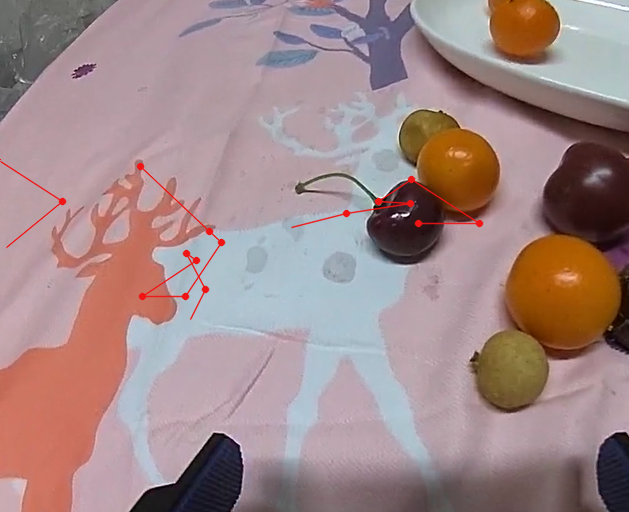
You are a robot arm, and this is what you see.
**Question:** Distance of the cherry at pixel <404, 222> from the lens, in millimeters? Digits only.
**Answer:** 173

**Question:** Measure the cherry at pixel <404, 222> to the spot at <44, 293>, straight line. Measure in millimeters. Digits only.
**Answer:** 172

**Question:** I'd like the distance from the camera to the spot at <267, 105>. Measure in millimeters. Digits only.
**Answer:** 274

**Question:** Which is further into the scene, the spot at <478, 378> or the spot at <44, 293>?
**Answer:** spot at <44, 293>

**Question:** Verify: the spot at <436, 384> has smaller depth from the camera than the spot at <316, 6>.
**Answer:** yes

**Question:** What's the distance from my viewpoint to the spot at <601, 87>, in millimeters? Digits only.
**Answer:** 242

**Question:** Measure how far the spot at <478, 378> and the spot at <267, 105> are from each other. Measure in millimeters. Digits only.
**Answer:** 204

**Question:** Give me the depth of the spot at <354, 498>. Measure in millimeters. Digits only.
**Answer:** 127

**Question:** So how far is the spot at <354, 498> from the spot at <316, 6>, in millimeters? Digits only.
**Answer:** 391

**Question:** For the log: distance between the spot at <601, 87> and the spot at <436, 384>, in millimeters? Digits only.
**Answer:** 223

